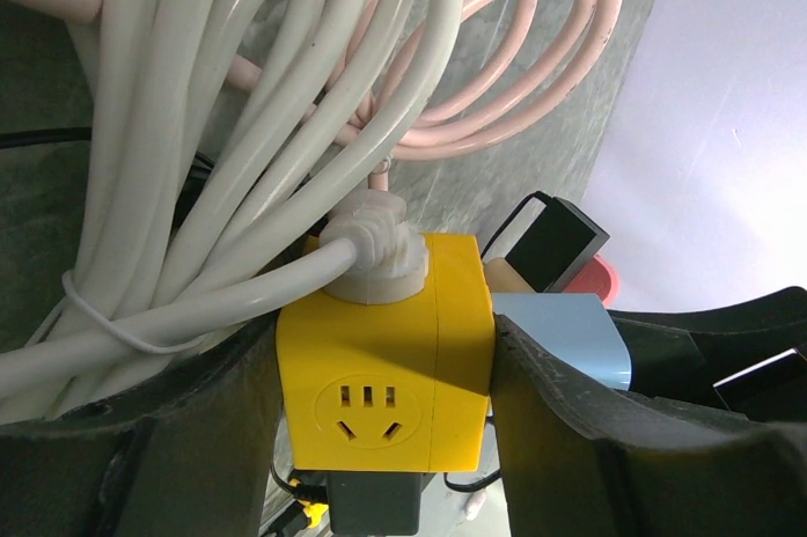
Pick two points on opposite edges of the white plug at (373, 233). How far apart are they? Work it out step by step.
Real size ≈ 3.0 cm
Edge pixels: (373, 190), (373, 303)
Size in pixels = 303 − 190 = 113 px
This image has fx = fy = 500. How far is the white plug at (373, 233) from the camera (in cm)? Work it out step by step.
Depth = focal length × real size ÷ size in pixels = 500 × 3.0 ÷ 113 = 13.3 cm
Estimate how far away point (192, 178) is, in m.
0.112
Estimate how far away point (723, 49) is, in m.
0.562
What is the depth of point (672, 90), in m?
0.603
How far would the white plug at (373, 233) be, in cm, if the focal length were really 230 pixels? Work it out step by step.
Depth = focal length × real size ÷ size in pixels = 230 × 3.0 ÷ 113 = 6.1 cm
